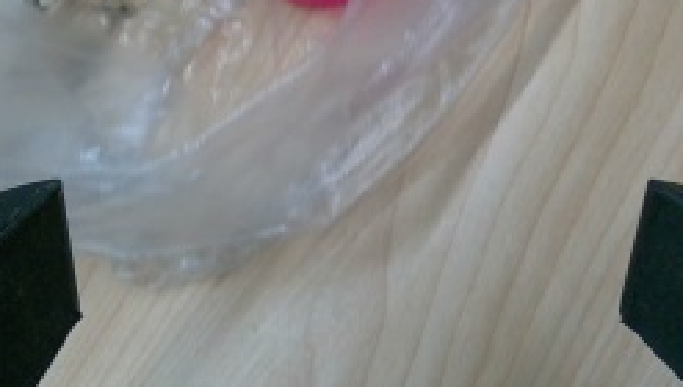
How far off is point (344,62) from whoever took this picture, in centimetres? 17 centimetres
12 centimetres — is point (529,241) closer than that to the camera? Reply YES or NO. NO
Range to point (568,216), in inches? 7 inches
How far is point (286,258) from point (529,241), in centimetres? 8 centimetres
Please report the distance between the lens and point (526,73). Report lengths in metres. 0.20 metres
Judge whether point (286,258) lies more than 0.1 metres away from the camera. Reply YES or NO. YES
